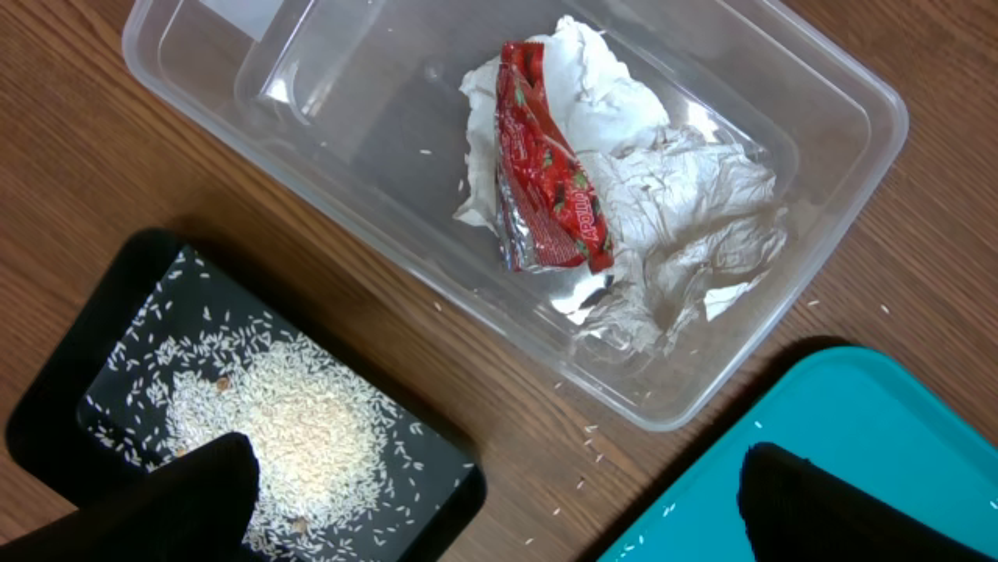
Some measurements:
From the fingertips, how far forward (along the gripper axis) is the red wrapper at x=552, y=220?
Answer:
Around 195 millimeters forward.
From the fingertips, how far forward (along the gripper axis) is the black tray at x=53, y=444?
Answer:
Around 190 millimeters forward.
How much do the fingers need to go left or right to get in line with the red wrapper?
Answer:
For the red wrapper: 29 millimeters to the right.
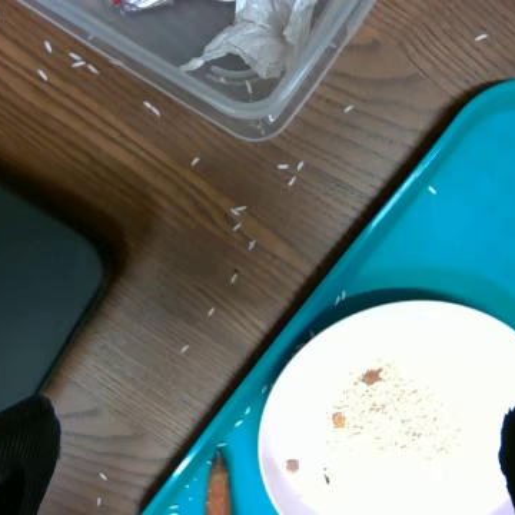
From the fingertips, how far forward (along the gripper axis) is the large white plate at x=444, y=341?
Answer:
Around 162 millimeters forward.
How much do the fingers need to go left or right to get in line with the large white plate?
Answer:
For the large white plate: 99 millimeters to the right.
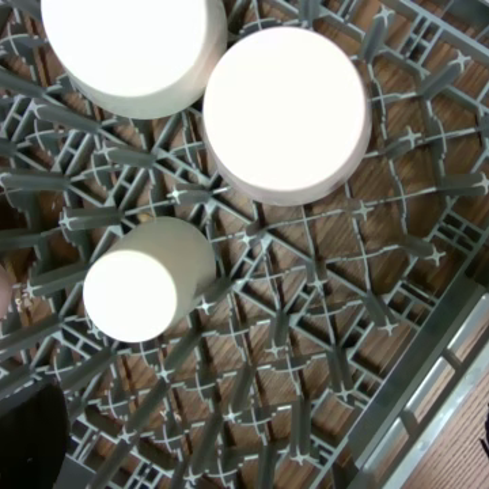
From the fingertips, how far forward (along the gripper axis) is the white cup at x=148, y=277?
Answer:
Around 153 millimeters forward.
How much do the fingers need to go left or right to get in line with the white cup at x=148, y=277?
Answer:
For the white cup at x=148, y=277: 75 millimeters to the left.
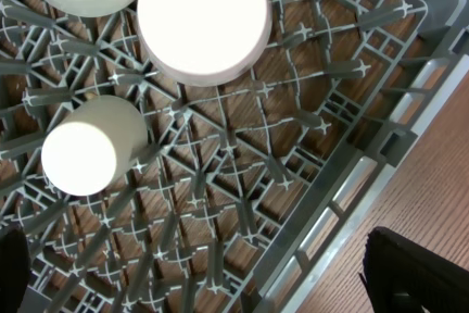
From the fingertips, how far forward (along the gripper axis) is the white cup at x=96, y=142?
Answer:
Around 153 millimeters forward.
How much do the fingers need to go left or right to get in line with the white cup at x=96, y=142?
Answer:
For the white cup at x=96, y=142: 74 millimeters to the left.
